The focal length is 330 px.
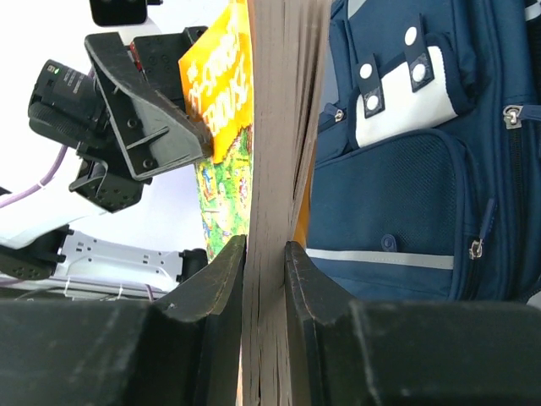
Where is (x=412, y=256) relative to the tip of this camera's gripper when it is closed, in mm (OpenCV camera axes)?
(109, 23, 99)

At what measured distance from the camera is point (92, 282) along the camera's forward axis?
1.894ft

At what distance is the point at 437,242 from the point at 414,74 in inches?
5.55

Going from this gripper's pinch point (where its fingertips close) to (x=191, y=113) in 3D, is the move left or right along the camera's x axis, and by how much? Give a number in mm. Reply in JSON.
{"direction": "left", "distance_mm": 45}

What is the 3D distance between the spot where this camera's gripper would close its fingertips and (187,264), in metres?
0.49

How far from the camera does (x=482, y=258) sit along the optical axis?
0.705 ft

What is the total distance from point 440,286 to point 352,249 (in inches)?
3.79

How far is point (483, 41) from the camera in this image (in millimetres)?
230

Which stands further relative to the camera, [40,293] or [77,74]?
[40,293]

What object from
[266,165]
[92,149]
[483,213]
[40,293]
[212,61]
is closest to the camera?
[266,165]

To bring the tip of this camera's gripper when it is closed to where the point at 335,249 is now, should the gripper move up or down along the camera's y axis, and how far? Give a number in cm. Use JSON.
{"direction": "down", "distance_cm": 3.0}

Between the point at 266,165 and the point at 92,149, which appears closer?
the point at 266,165

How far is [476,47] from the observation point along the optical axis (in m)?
0.23

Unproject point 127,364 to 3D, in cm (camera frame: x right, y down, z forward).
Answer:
(-1.3, 1.5, 3.0)

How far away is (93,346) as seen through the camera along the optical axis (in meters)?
0.03

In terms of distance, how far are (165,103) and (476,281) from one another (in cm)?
23.0

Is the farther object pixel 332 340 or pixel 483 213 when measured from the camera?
pixel 483 213

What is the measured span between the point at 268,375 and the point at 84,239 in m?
0.50

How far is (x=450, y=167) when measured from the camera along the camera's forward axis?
0.23 meters

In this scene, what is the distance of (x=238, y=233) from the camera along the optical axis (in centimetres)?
16.9

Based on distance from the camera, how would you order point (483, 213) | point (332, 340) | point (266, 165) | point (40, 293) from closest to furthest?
point (332, 340)
point (266, 165)
point (483, 213)
point (40, 293)

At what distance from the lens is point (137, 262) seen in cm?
55.9

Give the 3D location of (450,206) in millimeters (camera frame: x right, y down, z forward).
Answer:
(125, 3, 230)

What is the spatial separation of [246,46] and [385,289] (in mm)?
220

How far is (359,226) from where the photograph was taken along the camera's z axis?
1.021 feet

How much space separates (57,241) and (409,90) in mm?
523

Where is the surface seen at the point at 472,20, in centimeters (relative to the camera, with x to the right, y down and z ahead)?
(14.4, -13.0, 23.5)
